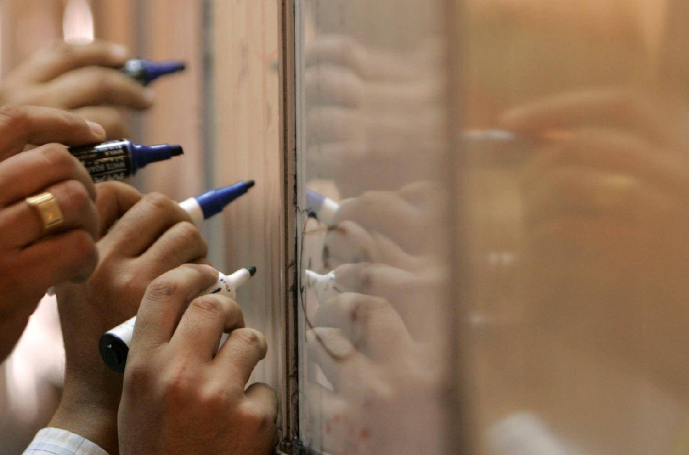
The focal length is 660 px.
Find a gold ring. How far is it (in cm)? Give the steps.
Location: (47, 211)
Edges: (38, 194), (56, 229)
Span in pixels = √((56 − 38)² + (229 − 194)²) = 39 px
Actual span ≈ 2.0 cm
Distance from the camera = focal length × actual span / span in pixels = 660 × 2.0 / 39 = 33.8 cm
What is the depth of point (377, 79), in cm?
30.7
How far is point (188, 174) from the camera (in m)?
0.423
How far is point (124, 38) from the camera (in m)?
0.442
